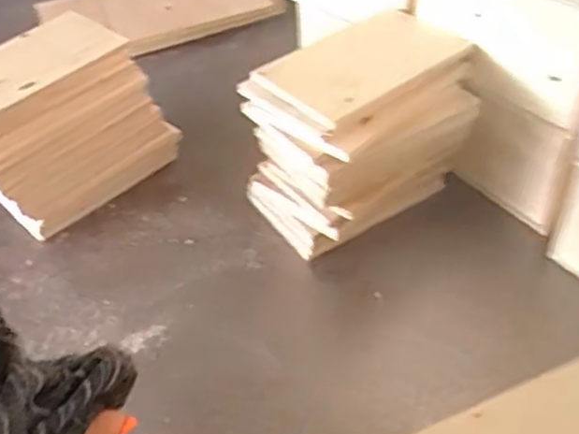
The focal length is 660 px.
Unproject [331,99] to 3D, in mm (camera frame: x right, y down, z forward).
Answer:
(36, -100, 561)

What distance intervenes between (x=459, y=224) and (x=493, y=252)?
4.9cm

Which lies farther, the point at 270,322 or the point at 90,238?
the point at 90,238

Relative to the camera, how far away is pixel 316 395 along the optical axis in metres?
0.574

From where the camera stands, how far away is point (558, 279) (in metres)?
0.635

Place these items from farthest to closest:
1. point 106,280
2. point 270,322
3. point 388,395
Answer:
1. point 106,280
2. point 270,322
3. point 388,395

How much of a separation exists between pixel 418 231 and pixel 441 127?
4.94 inches

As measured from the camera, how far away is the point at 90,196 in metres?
0.754

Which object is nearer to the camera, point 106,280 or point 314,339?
point 314,339

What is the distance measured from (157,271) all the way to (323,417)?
0.780ft

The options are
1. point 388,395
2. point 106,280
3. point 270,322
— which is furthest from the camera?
point 106,280

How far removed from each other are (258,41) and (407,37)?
0.437 meters

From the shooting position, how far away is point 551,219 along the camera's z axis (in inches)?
26.17

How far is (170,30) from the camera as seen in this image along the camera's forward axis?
41.80 inches

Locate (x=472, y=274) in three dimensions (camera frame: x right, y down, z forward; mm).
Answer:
(183, 57, 658)

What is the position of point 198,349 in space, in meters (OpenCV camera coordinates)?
(-0.083, 0.121, 0.613)

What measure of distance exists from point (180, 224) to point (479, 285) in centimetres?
32.8

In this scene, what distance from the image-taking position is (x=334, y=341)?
0.611 meters

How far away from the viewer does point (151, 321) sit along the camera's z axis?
2.084ft

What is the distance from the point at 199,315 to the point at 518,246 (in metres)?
0.330

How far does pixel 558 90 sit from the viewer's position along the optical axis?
580mm

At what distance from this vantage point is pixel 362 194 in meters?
0.631
